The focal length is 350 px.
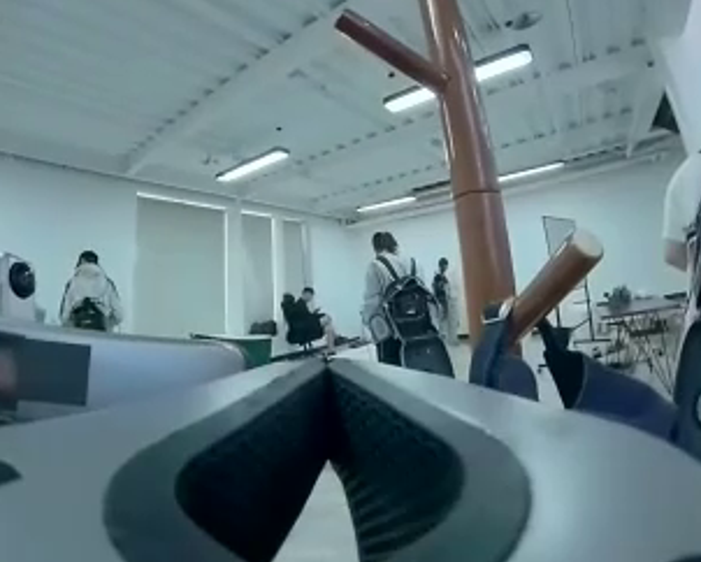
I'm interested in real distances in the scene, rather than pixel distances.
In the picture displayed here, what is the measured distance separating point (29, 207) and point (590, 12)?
237.79 inches

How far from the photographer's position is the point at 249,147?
4079mm

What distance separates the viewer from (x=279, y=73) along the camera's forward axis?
224.9 centimetres

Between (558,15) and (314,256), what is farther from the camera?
(314,256)

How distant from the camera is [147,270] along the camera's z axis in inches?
175.60

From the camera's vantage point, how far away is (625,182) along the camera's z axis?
14.980 feet

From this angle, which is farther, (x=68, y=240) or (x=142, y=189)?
(x=142, y=189)

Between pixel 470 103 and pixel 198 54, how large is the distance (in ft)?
9.241

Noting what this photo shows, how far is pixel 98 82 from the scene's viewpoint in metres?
2.281

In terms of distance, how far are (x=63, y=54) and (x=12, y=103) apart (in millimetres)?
1188

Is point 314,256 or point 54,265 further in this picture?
point 314,256

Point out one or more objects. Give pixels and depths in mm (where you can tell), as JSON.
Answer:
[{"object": "peg", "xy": [558, 289], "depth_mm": 161}, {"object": "cap", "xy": [611, 398]}]

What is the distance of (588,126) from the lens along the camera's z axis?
4.012 meters

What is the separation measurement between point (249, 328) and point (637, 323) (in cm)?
547.6

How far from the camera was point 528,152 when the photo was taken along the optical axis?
478.0 cm

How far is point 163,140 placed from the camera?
3.284m

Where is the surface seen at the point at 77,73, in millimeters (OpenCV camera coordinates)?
(-2307, -1634, 2094)

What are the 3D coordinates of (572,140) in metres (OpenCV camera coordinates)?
(3.223, -1.859, 4.315)
